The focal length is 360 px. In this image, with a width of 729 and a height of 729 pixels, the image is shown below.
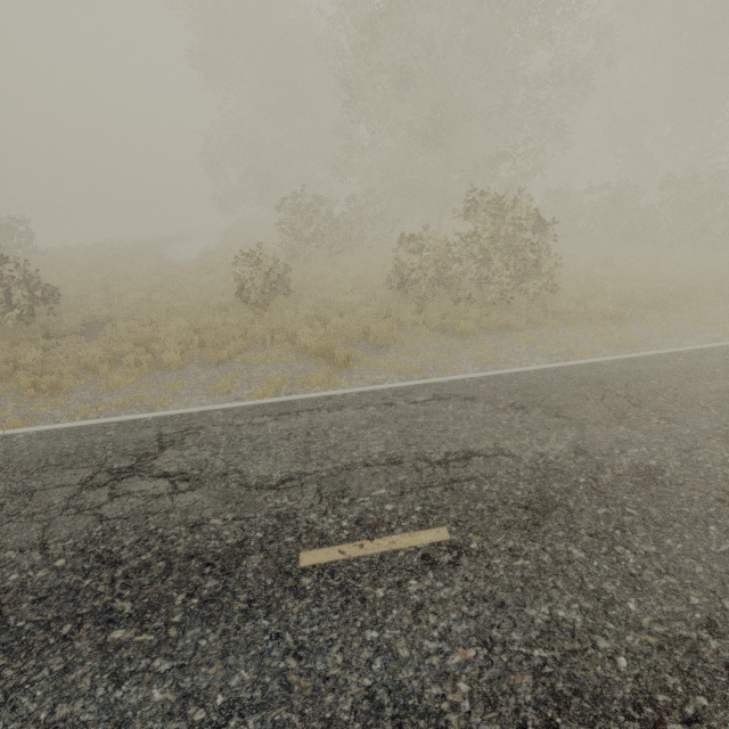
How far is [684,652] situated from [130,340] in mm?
12211

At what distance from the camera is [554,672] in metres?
3.15

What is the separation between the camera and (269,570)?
4.03 metres

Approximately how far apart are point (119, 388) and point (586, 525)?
913 centimetres

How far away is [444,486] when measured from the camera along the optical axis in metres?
4.99

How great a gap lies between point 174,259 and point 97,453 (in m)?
19.3

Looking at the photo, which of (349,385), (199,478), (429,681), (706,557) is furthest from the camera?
(349,385)

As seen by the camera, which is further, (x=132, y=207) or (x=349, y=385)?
(x=132, y=207)

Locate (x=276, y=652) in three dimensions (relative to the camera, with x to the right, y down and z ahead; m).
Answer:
(-0.81, 2.64, 3.35)

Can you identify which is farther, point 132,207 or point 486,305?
point 132,207

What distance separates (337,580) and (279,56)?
3221 cm

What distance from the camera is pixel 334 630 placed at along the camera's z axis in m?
3.49

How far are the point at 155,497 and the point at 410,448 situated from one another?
3.71 m

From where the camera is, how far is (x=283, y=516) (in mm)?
4656

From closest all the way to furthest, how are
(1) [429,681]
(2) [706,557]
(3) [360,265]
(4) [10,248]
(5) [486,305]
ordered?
(1) [429,681]
(2) [706,557]
(5) [486,305]
(3) [360,265]
(4) [10,248]

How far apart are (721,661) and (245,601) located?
4.38m

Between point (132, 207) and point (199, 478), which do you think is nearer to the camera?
point (199, 478)

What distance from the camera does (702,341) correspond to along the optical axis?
9.16 metres

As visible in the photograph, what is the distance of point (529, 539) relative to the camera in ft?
13.9

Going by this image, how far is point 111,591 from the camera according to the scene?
388 cm

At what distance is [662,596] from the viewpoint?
365 cm

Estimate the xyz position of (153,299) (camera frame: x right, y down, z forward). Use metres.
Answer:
(-7.80, -2.42, 13.46)
